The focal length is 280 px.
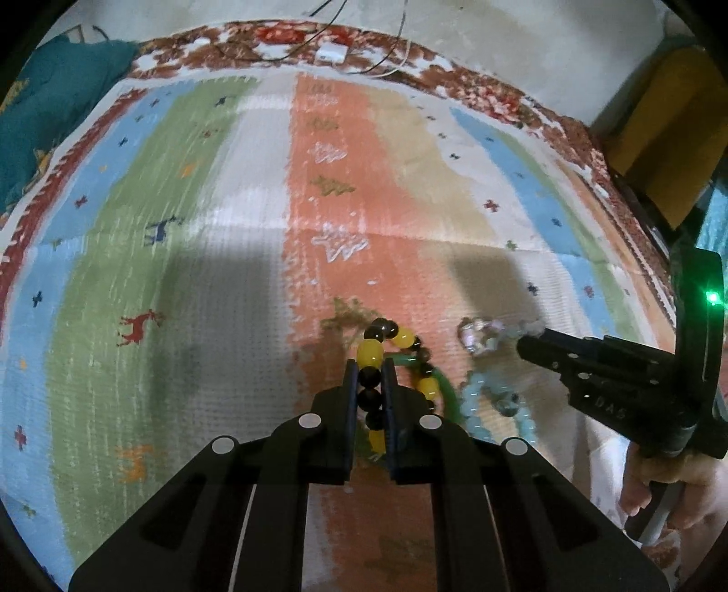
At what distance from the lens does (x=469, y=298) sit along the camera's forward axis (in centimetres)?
22.2

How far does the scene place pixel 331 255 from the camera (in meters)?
0.20

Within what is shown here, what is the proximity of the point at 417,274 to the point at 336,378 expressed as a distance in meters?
0.11

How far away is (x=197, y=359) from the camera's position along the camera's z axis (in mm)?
138

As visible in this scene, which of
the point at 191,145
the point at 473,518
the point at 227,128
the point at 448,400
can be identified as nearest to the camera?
the point at 473,518

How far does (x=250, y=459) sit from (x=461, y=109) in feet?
2.29

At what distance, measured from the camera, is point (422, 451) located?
2.74 inches

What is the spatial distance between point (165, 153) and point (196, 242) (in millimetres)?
153

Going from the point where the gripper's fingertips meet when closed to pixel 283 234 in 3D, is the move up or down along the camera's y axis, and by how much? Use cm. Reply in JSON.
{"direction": "up", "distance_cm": 8.4}

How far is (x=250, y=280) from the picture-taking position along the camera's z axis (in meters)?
0.17

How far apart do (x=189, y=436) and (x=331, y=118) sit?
1.251 feet

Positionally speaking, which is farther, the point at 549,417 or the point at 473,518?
the point at 549,417

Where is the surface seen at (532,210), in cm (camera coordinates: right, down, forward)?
(23.9, -13.2, 34.5)

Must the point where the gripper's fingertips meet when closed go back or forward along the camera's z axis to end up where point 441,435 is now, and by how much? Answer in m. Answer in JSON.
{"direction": "back", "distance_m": 0.059}

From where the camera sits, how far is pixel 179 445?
110 mm

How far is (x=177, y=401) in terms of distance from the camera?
12.2 cm

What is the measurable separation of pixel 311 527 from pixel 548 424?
7.62 inches

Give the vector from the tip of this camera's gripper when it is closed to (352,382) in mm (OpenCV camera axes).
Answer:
(-6, -4, -27)

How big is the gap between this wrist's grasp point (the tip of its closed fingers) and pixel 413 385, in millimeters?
51

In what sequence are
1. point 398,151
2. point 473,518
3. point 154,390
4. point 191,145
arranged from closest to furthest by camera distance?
point 473,518 → point 154,390 → point 191,145 → point 398,151

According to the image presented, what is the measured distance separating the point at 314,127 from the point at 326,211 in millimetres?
160

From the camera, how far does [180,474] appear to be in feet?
0.16

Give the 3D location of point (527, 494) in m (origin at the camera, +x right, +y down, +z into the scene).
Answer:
(0.037, 0.045, 0.046)

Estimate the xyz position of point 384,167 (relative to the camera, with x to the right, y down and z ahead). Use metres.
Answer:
(0.017, -0.147, 0.286)

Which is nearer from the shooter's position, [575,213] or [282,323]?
[282,323]

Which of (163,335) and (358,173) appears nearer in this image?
(163,335)

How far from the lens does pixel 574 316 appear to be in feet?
0.84
